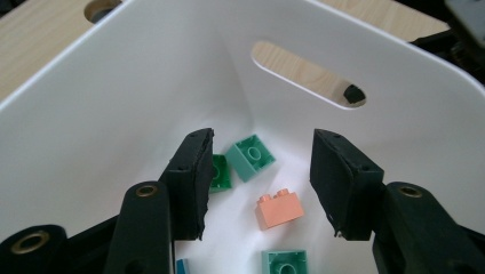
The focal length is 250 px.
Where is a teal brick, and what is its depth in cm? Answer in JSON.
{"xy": [249, 156], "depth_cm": 21.5}
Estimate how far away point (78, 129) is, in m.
0.13
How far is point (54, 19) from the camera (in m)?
0.29
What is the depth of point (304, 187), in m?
0.23
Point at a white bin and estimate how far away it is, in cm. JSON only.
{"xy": [159, 77], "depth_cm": 16.6}
